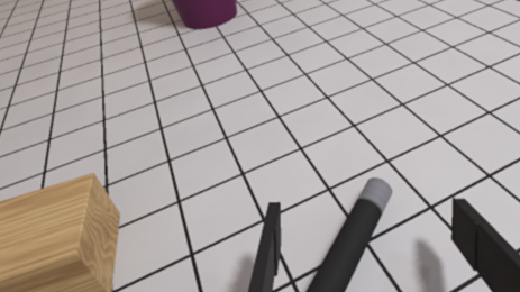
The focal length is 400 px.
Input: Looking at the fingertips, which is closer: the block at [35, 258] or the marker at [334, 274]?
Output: the marker
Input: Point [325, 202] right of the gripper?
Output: no
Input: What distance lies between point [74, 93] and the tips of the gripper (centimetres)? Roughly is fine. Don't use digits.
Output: twenty-seven centimetres
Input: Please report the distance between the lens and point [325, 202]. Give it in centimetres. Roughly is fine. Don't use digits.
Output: nineteen centimetres
